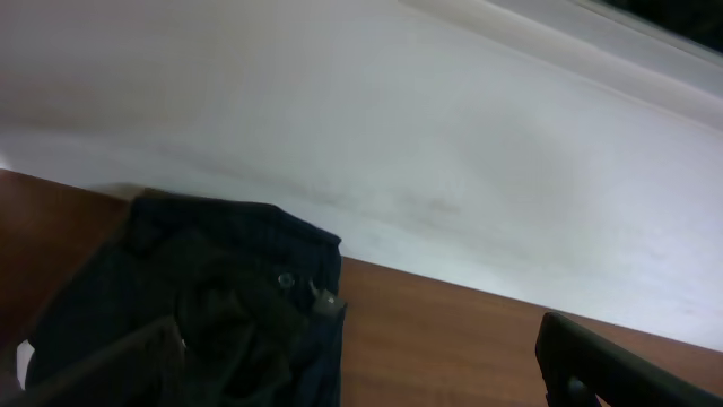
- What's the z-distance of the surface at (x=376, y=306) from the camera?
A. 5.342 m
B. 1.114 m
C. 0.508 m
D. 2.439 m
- C. 0.508 m
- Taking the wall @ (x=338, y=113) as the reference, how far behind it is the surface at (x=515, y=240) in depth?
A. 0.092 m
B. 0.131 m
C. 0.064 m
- B. 0.131 m
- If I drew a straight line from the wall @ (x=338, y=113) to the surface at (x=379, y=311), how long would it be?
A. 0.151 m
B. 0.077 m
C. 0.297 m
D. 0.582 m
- C. 0.297 m
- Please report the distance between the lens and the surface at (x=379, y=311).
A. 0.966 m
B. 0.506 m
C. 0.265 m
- B. 0.506 m
